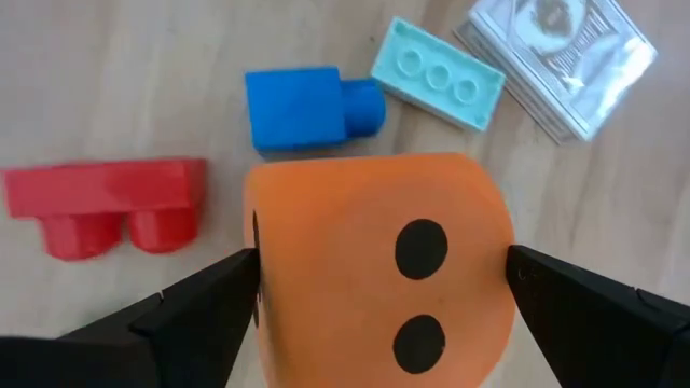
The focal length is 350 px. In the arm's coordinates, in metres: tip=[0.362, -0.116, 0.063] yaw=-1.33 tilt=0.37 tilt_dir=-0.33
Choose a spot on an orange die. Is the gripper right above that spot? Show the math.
Orange die: pixel (376, 268)
Going straight down, the gripper lands at: (380, 258)
Offset right in the image: about -0.004 m
Offset up in the image: about -0.001 m
Image right, in the arm's axes = (cos(yaw), sin(yaw)) = (cos(-1.33), sin(-1.33)) = (0.238, -0.971)
Image up, in the arm's axes = (-sin(yaw), cos(yaw)) = (0.971, 0.238)
Move = offset right * image right + offset up * image up = -0.004 * (0.238, -0.971) + (-0.001) * (0.971, 0.238) = (-0.002, 0.004) m
New position = tip + move = (0.362, -0.116) + (-0.002, 0.004) = (0.360, -0.112) m
Length of the move = sqrt((-0.002)^2 + 0.004^2) = 0.004 m
Lined up (within 0.02 m)? 0.004 < 0.02, so yes
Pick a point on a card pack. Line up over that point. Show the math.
Card pack: pixel (561, 59)
Going straight down, the gripper lands at: (380, 258)
Offset right in the image: about 0.111 m
Offset up in the image: about 0.086 m
Image right, in the arm's axes = (cos(yaw), sin(yaw)) = (cos(-1.33), sin(-1.33)) = (0.238, -0.971)
Image up, in the arm's axes = (-sin(yaw), cos(yaw)) = (0.971, 0.238)
Move = offset right * image right + offset up * image up = 0.111 * (0.238, -0.971) + 0.086 * (0.971, 0.238) = (0.110, -0.087) m
New position = tip + move = (0.362, -0.116) + (0.110, -0.087) = (0.472, -0.203) m
Length of the move = sqrt(0.110^2 + (-0.087)^2) = 0.140 m
Lined up already (within 0.02 m)? 0.140 >= 0.02, so no
